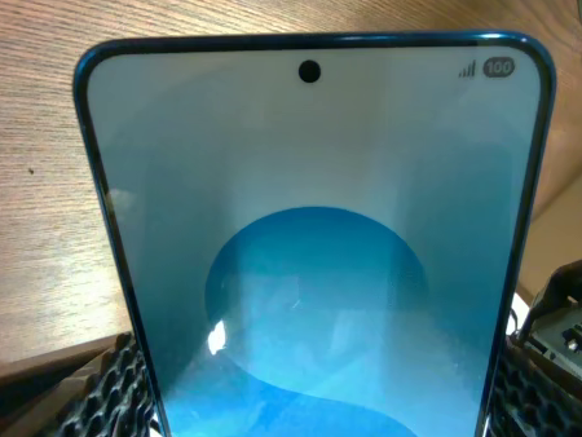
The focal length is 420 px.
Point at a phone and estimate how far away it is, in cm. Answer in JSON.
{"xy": [316, 162], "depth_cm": 7.2}
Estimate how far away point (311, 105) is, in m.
0.068
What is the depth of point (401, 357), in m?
0.088
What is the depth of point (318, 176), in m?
0.073
